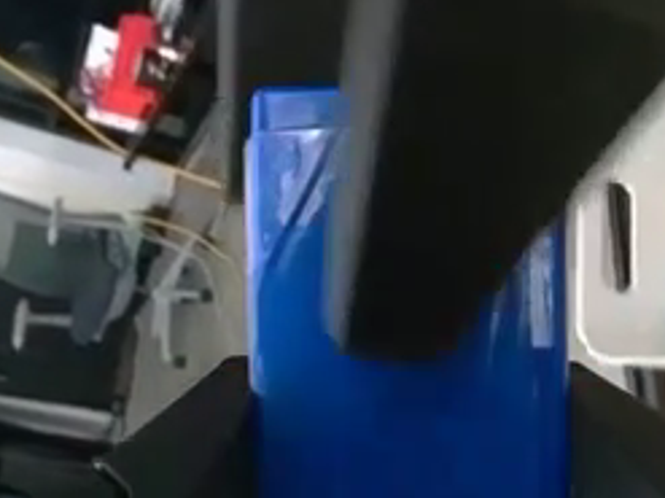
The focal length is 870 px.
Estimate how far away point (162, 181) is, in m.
4.963
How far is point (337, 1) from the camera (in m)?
0.134
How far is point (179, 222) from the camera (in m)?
4.873
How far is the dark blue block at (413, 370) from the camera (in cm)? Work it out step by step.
Real span: about 3.4 cm
Edge pixels: (251, 370), (564, 370)
Apparent span = 564 - 251 = 313 px
Depth = focal length * real span / apparent span = 870 * 3.4 / 313 = 9.5 cm
